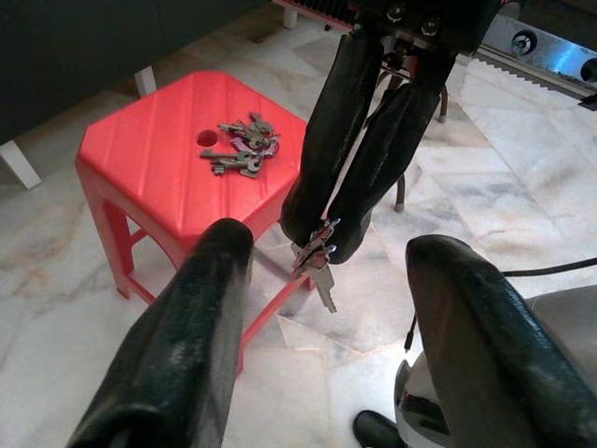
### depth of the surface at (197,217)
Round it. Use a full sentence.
The scene depth at the surface at (197,217) is 44cm.

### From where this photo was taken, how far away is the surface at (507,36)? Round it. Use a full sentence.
The distance from the camera to the surface at (507,36) comes out to 10cm.

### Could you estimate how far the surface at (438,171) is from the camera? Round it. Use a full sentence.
In this image, the depth of the surface at (438,171) is roughly 117cm.

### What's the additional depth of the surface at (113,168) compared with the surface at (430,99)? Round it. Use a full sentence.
Depth-wise, the surface at (113,168) exceeds the surface at (430,99) by 36cm.

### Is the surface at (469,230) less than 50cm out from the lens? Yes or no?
no

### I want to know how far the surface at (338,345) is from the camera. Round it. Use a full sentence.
The distance from the camera to the surface at (338,345) is 82cm.

